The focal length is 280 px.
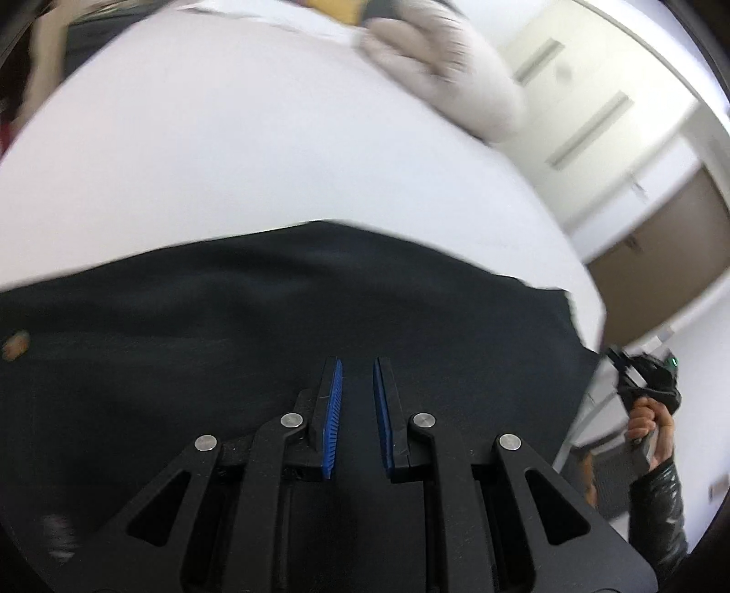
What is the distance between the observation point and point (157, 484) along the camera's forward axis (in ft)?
0.136

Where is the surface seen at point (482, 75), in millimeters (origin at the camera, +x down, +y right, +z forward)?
(-860, 466, 749)

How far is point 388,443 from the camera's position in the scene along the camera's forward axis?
0.069 meters

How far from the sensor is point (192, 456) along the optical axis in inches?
2.09

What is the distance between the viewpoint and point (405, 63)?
90.1cm

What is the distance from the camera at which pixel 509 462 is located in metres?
0.055

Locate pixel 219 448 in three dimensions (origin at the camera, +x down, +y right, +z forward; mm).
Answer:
(38, -36, 58)

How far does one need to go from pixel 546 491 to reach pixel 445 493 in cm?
2.9

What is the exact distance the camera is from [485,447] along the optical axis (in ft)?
0.219

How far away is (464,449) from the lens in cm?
6.2

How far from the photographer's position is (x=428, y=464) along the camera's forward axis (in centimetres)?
6.2

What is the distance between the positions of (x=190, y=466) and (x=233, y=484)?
0.014m

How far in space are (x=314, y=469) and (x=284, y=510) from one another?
0.015m

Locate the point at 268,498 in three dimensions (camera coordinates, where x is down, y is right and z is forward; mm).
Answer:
(41, -19, 45)

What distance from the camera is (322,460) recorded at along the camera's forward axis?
2.41 inches
